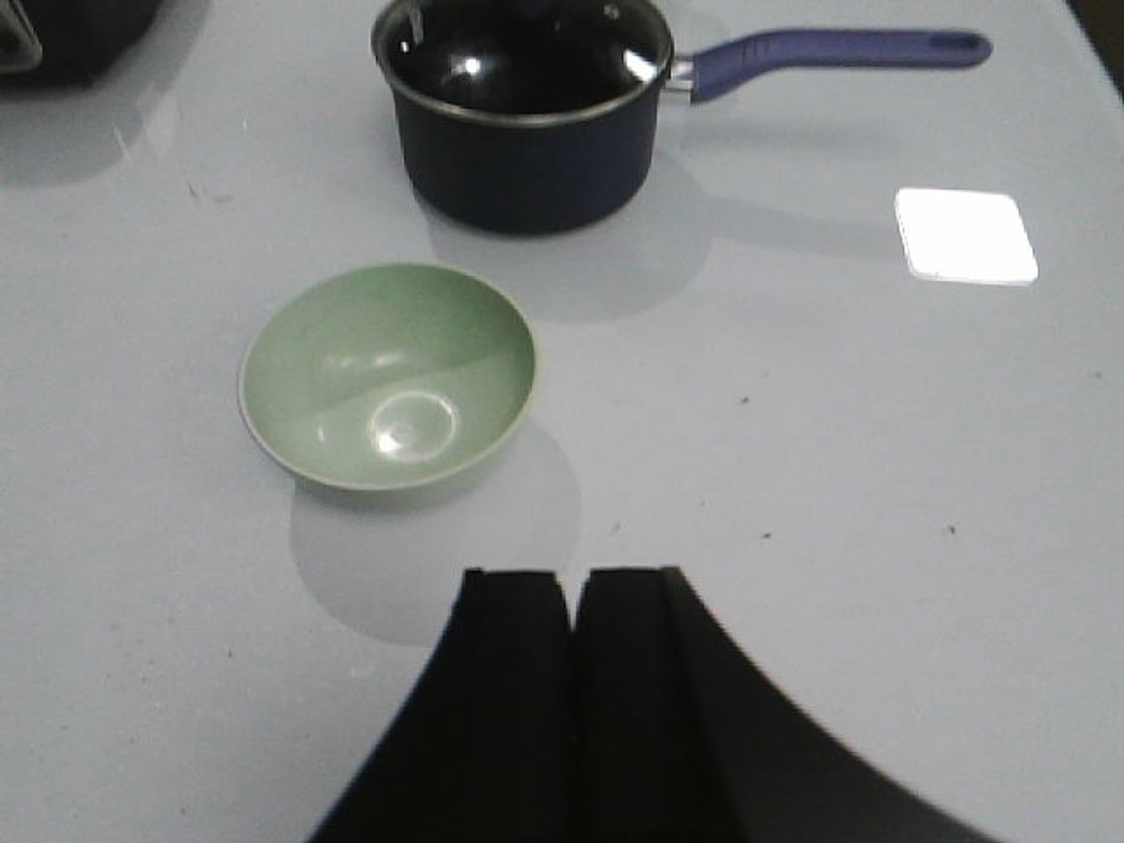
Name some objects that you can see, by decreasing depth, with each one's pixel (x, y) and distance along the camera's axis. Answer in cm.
green bowl: [403, 380]; 46.7 cm
dark blue saucepan: [527, 116]; 46.3 cm
black object: [480, 749]; 7.9 cm

